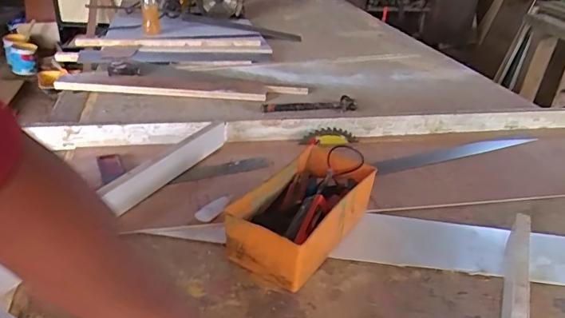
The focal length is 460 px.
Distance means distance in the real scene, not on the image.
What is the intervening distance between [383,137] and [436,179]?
192 millimetres

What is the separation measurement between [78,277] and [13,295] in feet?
0.972

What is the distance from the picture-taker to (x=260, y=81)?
132.2 centimetres

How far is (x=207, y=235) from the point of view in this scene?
68.5 cm

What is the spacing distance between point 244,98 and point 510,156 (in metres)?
0.630

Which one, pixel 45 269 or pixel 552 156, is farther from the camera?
pixel 552 156

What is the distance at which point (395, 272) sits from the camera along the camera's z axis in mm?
646

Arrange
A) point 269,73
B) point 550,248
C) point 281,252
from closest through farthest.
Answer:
point 281,252
point 550,248
point 269,73

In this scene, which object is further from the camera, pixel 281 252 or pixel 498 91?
pixel 498 91

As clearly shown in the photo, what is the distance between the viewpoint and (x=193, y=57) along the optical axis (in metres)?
1.459

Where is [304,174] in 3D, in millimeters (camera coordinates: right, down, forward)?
(36, 25, 742)

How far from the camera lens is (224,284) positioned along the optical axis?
1.980ft

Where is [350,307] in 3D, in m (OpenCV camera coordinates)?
(0.087, 0.188, 0.583)

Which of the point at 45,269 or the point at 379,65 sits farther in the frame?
the point at 379,65

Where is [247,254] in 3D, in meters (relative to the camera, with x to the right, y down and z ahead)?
(-0.046, 0.127, 0.612)

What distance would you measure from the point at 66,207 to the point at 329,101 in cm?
92.0

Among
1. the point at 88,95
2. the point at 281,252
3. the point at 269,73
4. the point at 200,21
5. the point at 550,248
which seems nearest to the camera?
the point at 281,252

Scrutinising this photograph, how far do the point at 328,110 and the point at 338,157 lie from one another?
44.8 cm

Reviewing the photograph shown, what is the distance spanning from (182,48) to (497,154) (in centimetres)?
99.6

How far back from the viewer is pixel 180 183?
0.805 metres

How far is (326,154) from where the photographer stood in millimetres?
734

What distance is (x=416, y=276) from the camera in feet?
2.092

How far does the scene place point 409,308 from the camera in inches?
22.96
